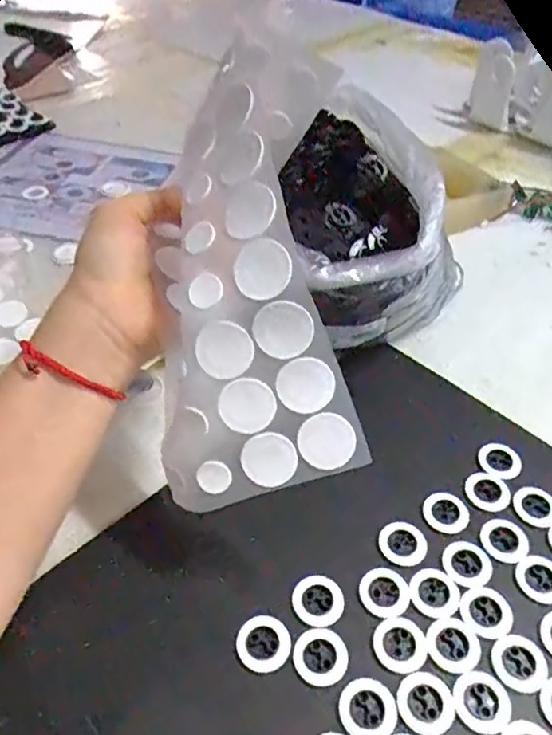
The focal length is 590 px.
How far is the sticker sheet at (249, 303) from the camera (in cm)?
30.1
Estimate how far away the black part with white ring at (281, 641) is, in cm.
32.0
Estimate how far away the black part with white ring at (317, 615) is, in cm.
33.7
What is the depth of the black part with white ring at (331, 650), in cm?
31.5
